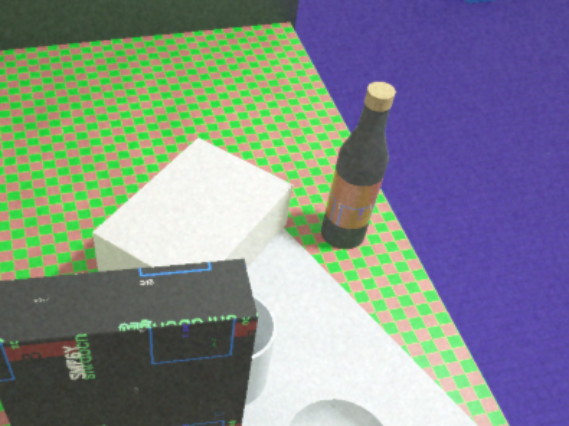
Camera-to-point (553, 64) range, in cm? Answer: 256.0
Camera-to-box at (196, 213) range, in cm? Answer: 85.5
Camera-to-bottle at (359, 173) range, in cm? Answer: 84.8
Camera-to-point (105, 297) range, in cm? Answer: 48.7
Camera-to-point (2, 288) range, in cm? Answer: 48.2
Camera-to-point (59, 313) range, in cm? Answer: 47.3
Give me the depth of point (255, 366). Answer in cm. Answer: 71.0
